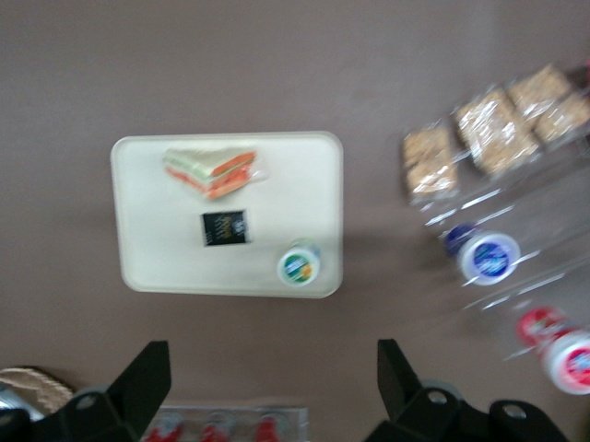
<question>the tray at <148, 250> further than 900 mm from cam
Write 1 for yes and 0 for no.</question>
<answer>0</answer>
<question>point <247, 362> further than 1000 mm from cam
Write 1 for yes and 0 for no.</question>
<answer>0</answer>
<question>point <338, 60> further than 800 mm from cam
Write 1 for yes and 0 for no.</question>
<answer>0</answer>
